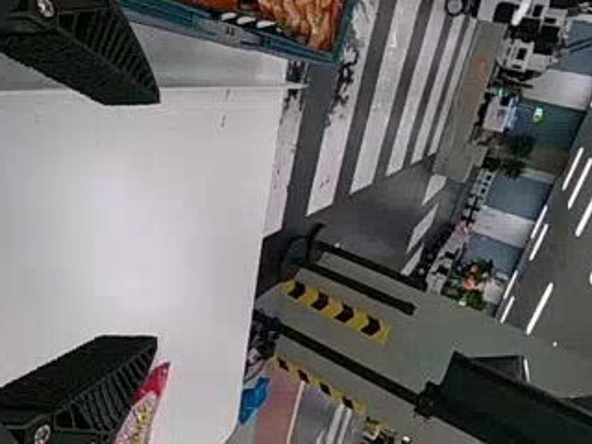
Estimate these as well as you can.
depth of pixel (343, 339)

262.6 centimetres

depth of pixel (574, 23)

1167.8 centimetres

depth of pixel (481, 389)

161.6 centimetres

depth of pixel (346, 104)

269.8 centimetres

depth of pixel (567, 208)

940.3 centimetres

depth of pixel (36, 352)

42.4 centimetres

